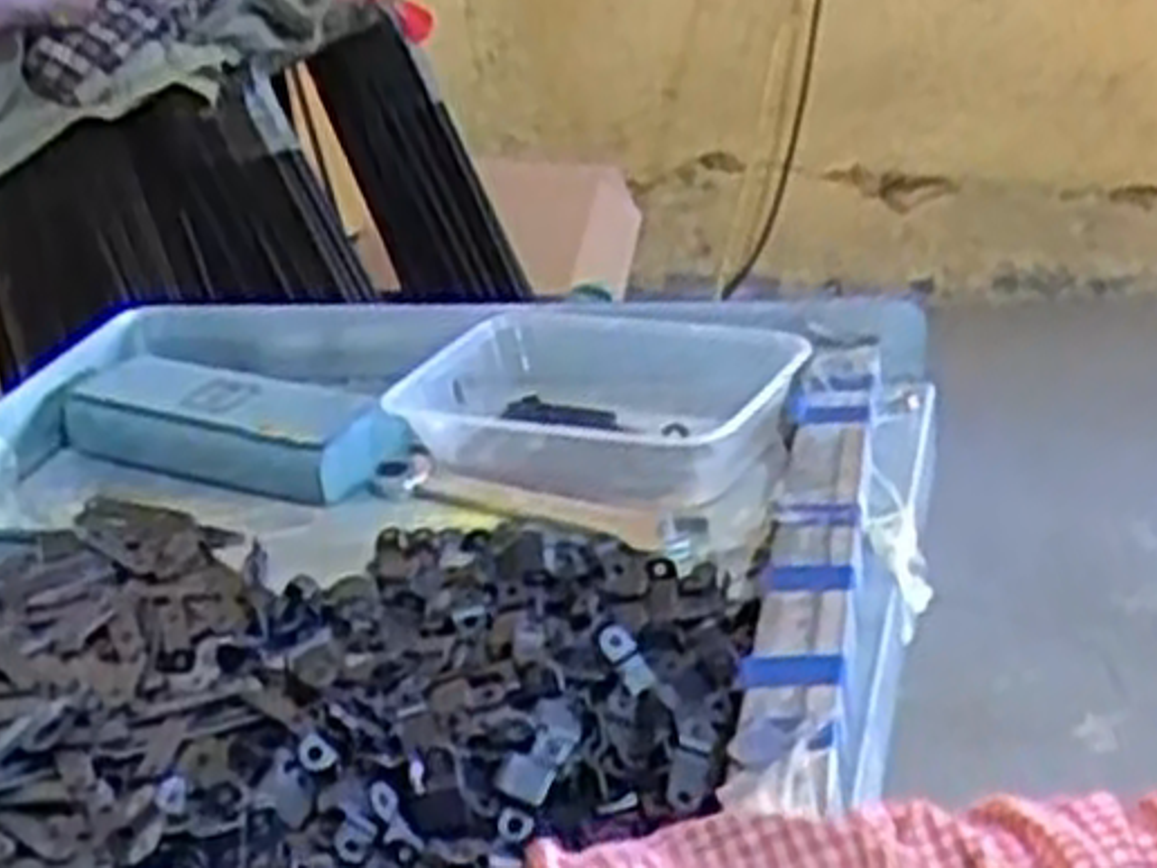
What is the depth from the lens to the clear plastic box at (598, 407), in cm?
72.2
